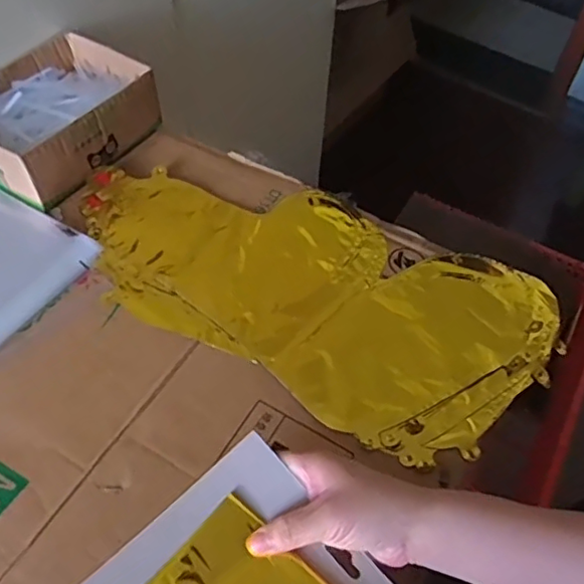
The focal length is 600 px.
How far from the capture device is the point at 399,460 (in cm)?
47.3

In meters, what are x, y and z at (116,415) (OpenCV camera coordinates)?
(-0.141, 0.100, 0.481)

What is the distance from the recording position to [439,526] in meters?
0.353

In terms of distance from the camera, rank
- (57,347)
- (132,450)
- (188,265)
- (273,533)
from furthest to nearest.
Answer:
(188,265) > (57,347) > (132,450) > (273,533)

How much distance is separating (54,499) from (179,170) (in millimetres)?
363

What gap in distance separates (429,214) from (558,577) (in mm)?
731

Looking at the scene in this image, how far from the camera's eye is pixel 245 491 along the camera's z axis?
0.376 metres

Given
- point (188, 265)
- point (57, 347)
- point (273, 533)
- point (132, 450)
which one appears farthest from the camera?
point (188, 265)

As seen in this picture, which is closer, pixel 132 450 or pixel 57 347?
pixel 132 450

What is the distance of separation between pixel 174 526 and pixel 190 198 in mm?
358

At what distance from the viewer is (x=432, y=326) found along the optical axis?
54.2 cm

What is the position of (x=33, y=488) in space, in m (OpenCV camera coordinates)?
(-0.191, 0.146, 0.444)

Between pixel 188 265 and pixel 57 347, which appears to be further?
pixel 188 265

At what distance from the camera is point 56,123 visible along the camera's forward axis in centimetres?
60.7

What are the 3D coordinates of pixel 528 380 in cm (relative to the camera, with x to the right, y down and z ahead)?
(21.2, 8.0, 52.4)

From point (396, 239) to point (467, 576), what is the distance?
0.344m

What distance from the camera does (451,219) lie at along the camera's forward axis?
1013mm

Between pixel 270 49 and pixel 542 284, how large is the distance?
103.6 cm

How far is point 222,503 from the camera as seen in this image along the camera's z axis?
1.210 feet

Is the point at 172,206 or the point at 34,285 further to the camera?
the point at 172,206

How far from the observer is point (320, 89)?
1440 mm

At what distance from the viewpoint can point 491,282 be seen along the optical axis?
1.893ft

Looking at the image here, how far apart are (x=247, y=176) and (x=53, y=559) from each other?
416 mm
